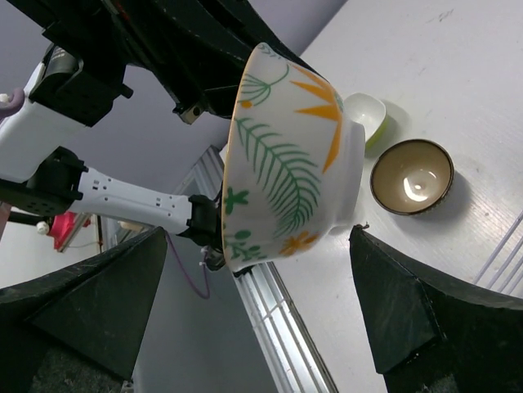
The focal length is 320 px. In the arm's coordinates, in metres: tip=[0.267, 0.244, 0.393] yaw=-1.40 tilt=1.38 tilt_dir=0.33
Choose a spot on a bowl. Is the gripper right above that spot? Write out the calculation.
Bowl: at (286, 160)
Going straight down, the gripper lands at: (458, 307)
Gap right in the picture ≈ 0.033 m (measured in the arm's xy plane; from this camera angle, the point appears left of the landing spot)
Gap up in the picture ≈ 0.018 m
Picture right, in the arm's axes = (cos(yaw), sin(yaw)) = (cos(-1.40), sin(-1.40)) = (0.170, -0.985)
Picture up, in the arm's axes = (-sin(yaw), cos(yaw)) = (0.985, 0.170)
Move = gap right × picture right + gap up × picture up = 0.033 × (0.170, -0.985) + 0.018 × (0.985, 0.170) = (0.023, -0.029) m
Target = tip + move = (0.267, 0.244) + (0.023, -0.029) = (0.290, 0.215) m
Distance to move = √(0.023² + (-0.029)²) = 0.037 m
Lined up (within 0.02 m)? 0.037 ≥ 0.02, so no
